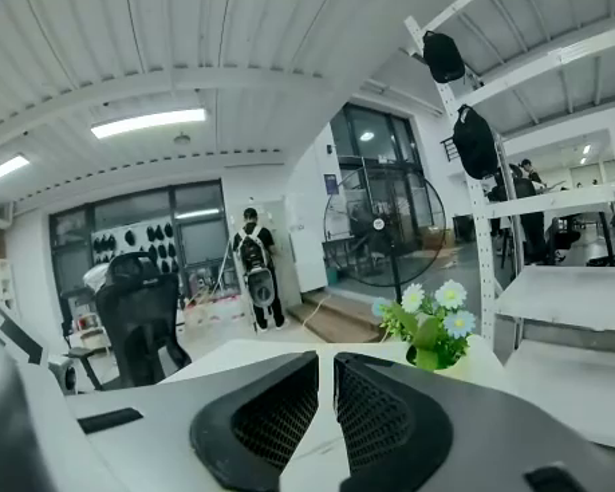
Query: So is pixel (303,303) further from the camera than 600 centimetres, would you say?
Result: no
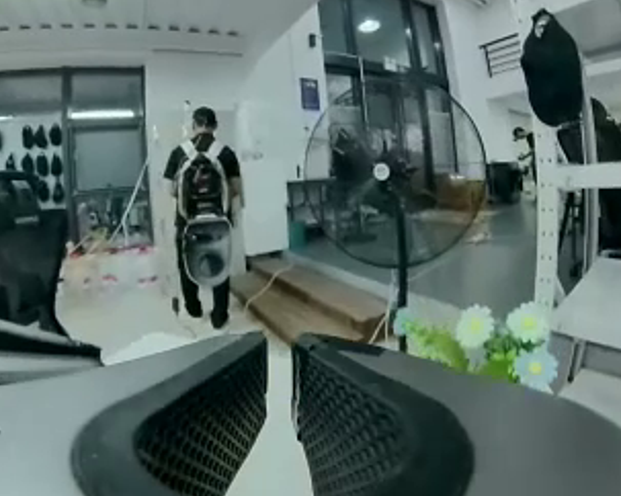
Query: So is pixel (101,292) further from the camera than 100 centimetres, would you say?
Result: yes
